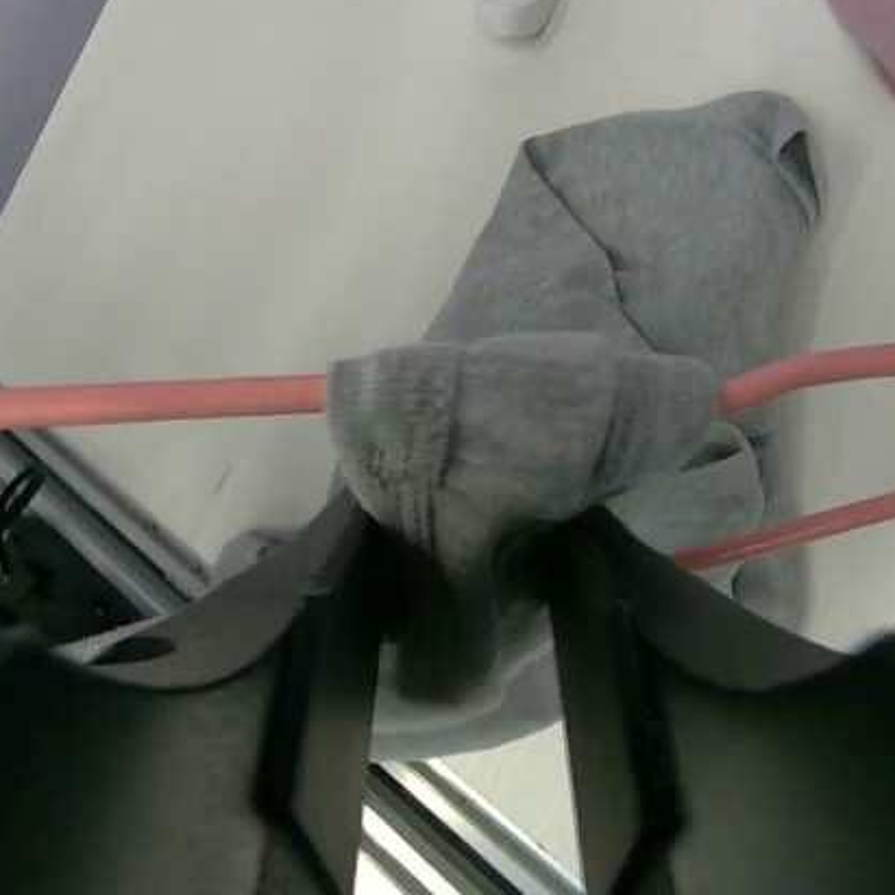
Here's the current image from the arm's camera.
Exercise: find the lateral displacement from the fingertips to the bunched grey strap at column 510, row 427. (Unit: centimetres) 0.6 centimeters right.
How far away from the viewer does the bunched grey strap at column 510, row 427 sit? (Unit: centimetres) Roughly 11.3 centimeters.
